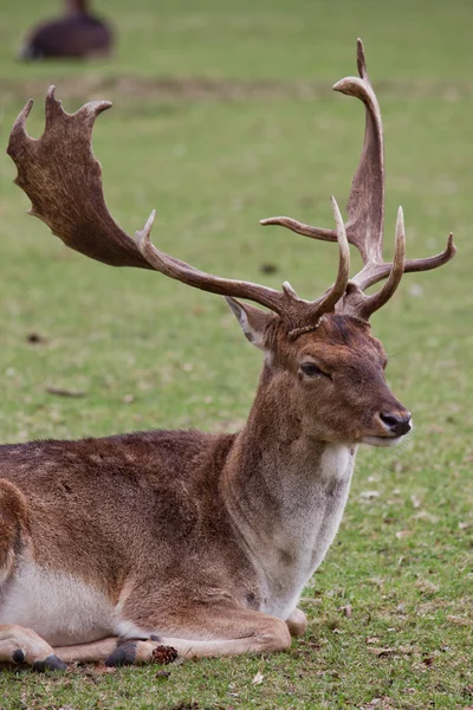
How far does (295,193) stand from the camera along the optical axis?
40.6 meters

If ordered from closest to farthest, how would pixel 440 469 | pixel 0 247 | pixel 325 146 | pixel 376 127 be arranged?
pixel 376 127 < pixel 440 469 < pixel 0 247 < pixel 325 146

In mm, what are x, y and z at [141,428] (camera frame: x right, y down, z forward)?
(-714, 554, 20844)

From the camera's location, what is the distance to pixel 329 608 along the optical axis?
48.5ft

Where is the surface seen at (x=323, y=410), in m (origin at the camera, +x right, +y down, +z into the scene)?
(0.41, 0.26, 13.19)

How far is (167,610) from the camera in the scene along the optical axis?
13320 millimetres

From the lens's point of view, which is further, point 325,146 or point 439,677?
point 325,146

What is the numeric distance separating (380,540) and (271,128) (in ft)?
110

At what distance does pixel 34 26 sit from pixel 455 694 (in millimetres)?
58379

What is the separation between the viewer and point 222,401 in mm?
22609

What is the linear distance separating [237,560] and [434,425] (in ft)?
25.9

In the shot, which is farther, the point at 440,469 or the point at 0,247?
the point at 0,247

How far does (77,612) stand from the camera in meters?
13.4

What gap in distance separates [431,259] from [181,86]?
40928mm

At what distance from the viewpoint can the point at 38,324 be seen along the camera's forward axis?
2761 cm

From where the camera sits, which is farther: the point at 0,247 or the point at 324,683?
the point at 0,247

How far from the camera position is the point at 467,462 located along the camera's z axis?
64.5 ft

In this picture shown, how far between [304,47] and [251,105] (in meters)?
11.4

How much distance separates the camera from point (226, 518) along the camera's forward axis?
1391cm

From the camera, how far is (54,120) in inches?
588

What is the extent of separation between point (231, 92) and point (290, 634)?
42.1m

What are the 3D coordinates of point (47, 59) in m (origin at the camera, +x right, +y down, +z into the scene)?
(-4.29, -6.71, 63.25)

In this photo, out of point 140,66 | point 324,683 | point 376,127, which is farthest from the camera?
point 140,66
